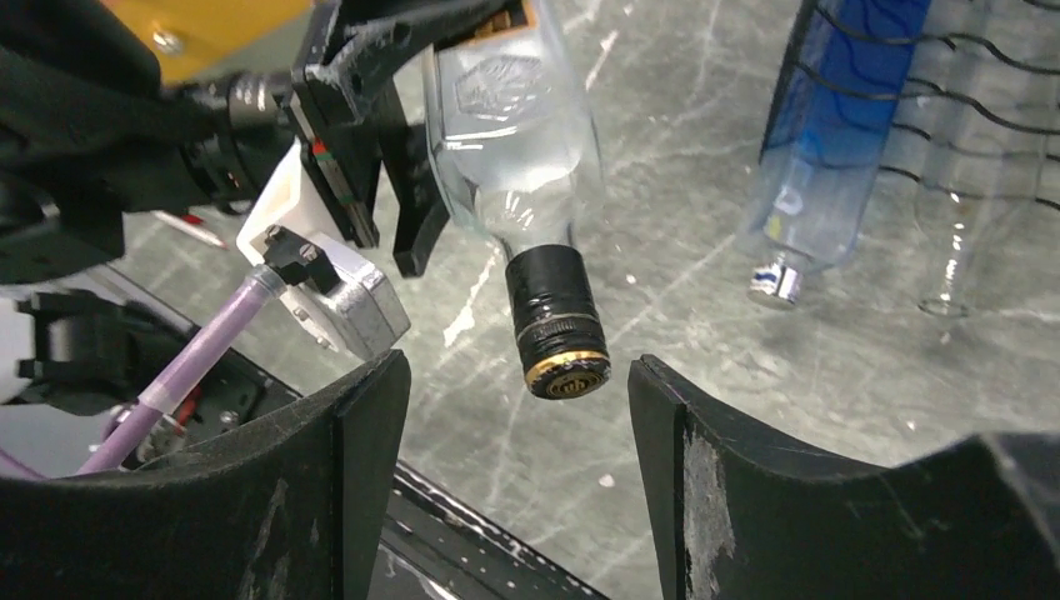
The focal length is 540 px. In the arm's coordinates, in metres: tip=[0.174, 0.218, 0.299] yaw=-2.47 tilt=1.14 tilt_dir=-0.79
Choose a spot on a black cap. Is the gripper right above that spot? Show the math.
Black cap: pixel (561, 343)
Spot straight below the gripper: (539, 374)
Gap right in the image ≈ 0.007 m
Gap up in the image ≈ 0.009 m
Image right, in the arm's axes = (cos(yaw), sin(yaw)) = (cos(-2.47), sin(-2.47)) = (-0.783, -0.622)
Image up, in the arm's axes = (-sin(yaw), cos(yaw)) = (0.622, -0.783)
Move = gap right * image right + gap up * image up = 0.007 * (-0.783, -0.622) + 0.009 * (0.622, -0.783) = (0.000, -0.011) m
Target = tip + move = (0.174, 0.218) + (0.000, -0.011) = (0.174, 0.207) m
Length of the move = sqrt(0.000^2 + (-0.011)^2) = 0.011 m
Lined up (within 0.02 m)? 0.011 < 0.02, so yes
